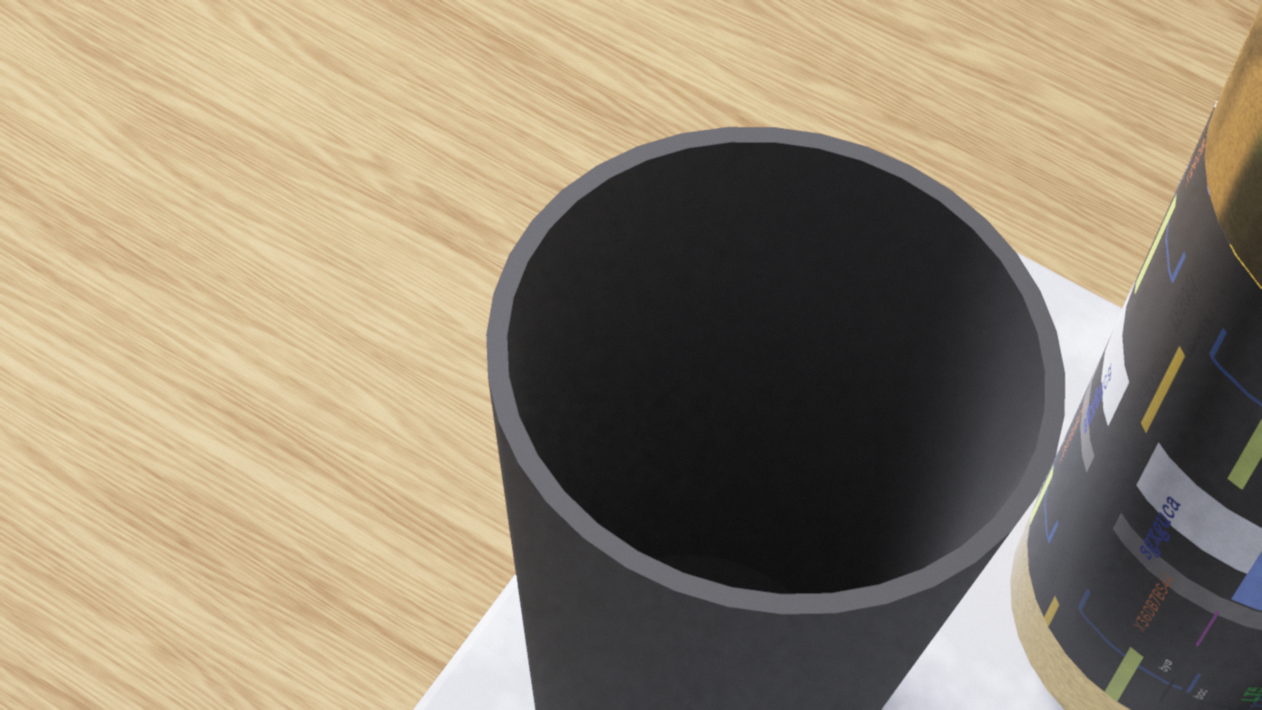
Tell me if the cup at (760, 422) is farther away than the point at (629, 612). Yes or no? yes
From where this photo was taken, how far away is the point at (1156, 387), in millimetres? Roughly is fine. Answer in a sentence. The point at (1156, 387) sits 369 mm from the camera.
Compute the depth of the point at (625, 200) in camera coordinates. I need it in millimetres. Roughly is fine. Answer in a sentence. The point at (625, 200) appears at a camera distance of 363 mm.
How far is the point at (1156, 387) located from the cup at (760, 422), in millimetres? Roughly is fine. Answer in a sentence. Measured point to point, the point at (1156, 387) and the cup at (760, 422) are 74 mm apart.
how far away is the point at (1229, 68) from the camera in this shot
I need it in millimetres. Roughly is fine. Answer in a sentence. The point at (1229, 68) appears at a camera distance of 1544 mm.
